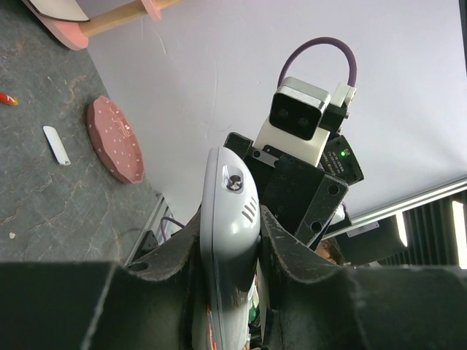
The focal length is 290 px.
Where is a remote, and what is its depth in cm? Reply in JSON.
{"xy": [229, 219], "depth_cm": 8.7}
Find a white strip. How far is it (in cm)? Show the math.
Location: (56, 145)
Endpoints: (47, 126), (65, 165)
Size in pixels = √((65 - 47)² + (165 - 126)²) = 43 px
True size ≈ 6.2 cm
Depth = focal length × true size / size in pixels = 290 × 6.2 / 43 = 41.8 cm
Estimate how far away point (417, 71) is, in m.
0.768
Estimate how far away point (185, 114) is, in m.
0.767
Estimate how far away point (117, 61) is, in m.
0.705
